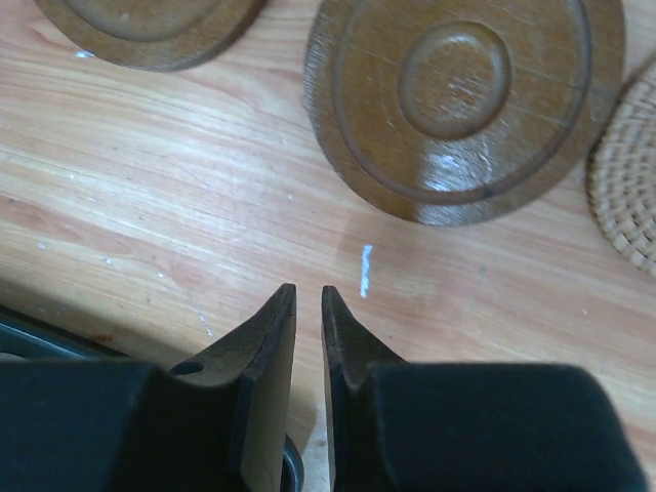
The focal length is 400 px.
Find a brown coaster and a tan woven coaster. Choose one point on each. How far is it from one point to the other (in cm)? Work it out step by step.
Brown coaster: at (454, 108), depth ≈ 14.7 cm
Tan woven coaster: at (622, 171), depth ≈ 14.6 cm
Difference in the image plane ≈ 6.7 cm
Depth difference = 14.7 − 14.6 = 0.1 cm
Total distance = √(difference in the image plane² + depth difference²) = √(6.7² + 0.1²) = 6.7 cm
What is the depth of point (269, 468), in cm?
8.3
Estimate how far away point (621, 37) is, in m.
0.130
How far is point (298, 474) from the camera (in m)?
0.198
